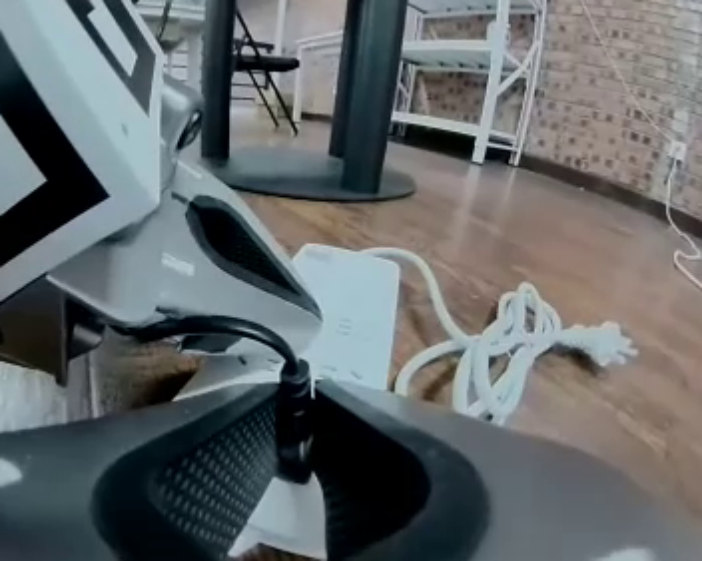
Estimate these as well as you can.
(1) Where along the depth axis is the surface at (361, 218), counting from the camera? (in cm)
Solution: Roughly 42.8 cm from the viewpoint.
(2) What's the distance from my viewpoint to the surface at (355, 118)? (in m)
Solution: I'd estimate 0.454 m.
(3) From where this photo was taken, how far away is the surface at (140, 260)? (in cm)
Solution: Approximately 9.1 cm.
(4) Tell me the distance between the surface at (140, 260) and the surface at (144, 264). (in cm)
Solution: ~0.2 cm
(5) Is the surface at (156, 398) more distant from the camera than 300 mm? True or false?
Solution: False.
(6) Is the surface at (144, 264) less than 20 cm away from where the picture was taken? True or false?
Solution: True.
